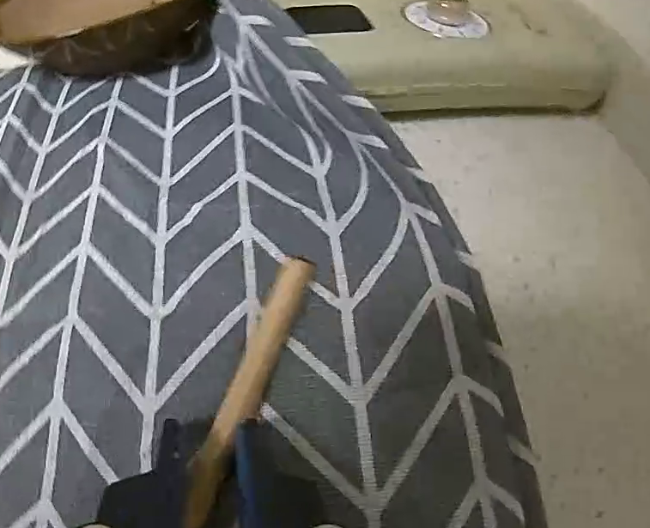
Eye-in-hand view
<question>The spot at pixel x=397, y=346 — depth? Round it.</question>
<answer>Depth: 15 centimetres.</answer>
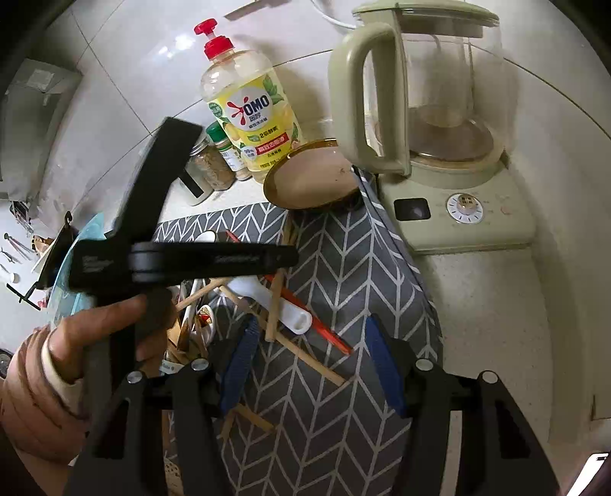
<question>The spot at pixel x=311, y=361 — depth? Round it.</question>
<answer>Depth: 18 centimetres.</answer>
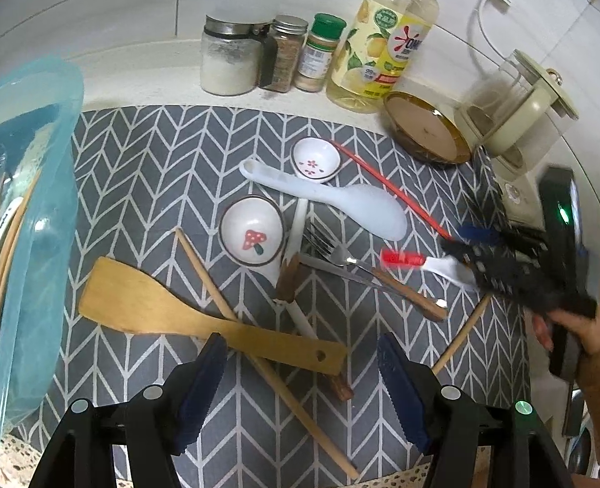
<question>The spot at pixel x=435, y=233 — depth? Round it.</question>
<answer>Depth: 28 centimetres.</answer>
